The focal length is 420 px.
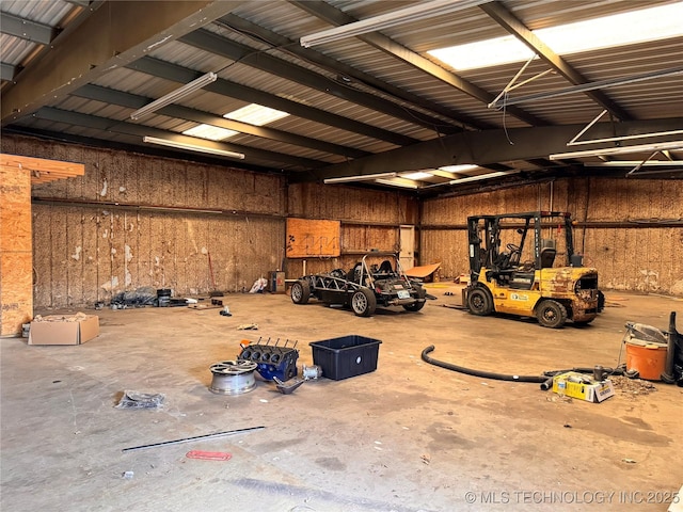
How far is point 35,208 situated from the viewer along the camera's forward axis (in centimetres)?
862

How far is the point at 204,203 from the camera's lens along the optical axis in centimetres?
1126

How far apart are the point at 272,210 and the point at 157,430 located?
10084mm

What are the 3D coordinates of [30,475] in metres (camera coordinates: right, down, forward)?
(-1.83, 1.29, 2.50)

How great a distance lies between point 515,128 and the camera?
27.3 feet

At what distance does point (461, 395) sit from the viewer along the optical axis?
4004 millimetres

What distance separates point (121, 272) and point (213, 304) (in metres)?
2.35

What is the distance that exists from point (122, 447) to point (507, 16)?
504 centimetres

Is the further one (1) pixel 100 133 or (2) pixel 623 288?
(2) pixel 623 288

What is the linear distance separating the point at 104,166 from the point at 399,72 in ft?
23.6

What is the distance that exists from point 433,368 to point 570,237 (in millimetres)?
4928

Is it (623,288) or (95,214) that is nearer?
(95,214)

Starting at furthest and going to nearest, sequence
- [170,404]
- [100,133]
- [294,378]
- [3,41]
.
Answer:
[100,133] > [3,41] > [294,378] > [170,404]

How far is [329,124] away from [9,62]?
15.9 ft

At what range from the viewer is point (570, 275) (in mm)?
7203

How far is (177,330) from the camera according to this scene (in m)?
6.77

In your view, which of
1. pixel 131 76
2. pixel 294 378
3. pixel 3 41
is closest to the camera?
pixel 294 378

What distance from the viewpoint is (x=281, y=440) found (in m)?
3.01

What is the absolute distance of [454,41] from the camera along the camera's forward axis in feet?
16.0

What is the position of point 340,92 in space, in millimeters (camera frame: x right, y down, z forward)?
(-8, -2525, 6539)

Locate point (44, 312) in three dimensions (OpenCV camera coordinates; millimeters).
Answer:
(-5857, 1104, 8359)

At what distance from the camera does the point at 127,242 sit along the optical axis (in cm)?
991
